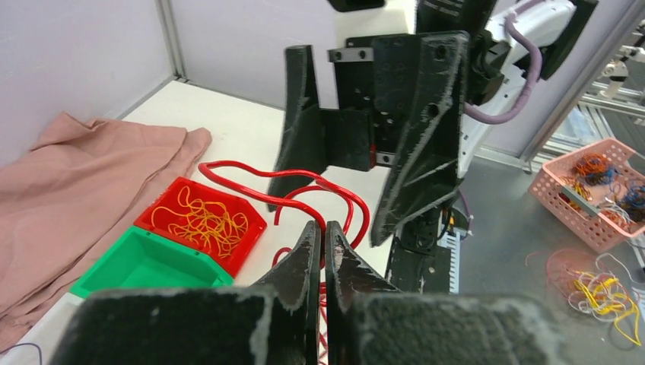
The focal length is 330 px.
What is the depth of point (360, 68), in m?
0.240
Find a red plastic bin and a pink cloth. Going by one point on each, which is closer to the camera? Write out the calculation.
Red plastic bin: at (236, 204), depth ≈ 58.8 cm
Pink cloth: at (100, 166), depth ≈ 65.6 cm
Comparison: 58.8 < 65.6
Answer: red plastic bin
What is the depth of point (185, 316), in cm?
3.2
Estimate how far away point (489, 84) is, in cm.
31.2
